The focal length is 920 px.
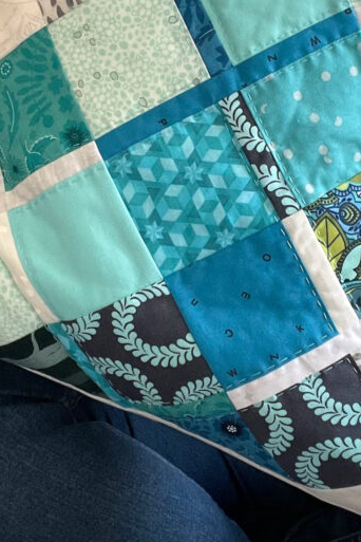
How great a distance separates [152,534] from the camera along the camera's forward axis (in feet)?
2.18

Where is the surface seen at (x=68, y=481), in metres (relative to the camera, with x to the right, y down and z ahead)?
(-0.08, 0.15, 0.67)

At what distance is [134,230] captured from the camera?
556 millimetres

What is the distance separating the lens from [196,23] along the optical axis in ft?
1.79

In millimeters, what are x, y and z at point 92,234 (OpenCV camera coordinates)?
(-53, -23, 560)

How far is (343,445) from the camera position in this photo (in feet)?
1.84

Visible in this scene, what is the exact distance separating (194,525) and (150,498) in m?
0.04

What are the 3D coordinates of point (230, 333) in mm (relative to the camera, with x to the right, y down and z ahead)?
(30, 37, 554)

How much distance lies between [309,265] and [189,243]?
0.07 metres

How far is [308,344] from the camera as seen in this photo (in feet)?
1.81

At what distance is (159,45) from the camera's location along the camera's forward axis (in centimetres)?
55

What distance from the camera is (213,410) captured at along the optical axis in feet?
1.90

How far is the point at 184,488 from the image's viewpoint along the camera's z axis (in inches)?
27.1

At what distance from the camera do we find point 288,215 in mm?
545

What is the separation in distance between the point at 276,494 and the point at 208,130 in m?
0.37

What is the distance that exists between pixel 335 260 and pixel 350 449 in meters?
0.11

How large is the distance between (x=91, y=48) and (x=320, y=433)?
0.27m

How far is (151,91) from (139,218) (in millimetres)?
77
